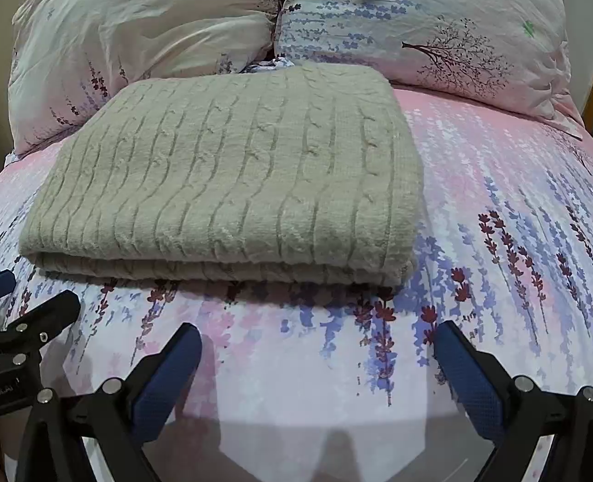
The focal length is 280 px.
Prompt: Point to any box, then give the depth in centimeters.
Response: Can't see any box

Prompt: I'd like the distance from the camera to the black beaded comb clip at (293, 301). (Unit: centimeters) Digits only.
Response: No black beaded comb clip visible

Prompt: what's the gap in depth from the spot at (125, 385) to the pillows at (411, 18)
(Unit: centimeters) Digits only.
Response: 14.9

